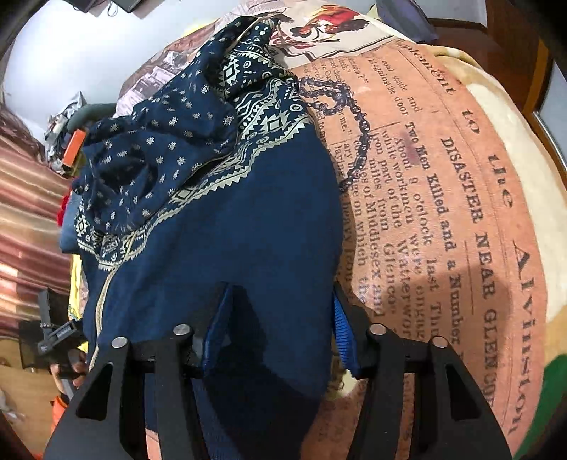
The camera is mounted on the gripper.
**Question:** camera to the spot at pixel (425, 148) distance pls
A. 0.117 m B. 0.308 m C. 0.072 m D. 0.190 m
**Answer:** A.

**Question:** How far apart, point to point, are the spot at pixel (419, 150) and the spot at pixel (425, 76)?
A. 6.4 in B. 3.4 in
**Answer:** B.

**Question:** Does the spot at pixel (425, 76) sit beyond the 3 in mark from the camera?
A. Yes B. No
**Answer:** A.

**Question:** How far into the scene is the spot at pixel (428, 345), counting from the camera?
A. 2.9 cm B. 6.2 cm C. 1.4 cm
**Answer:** B.

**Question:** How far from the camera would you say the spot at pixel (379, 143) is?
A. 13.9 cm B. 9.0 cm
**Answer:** A.

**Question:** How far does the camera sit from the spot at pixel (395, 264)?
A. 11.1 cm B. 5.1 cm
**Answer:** A.

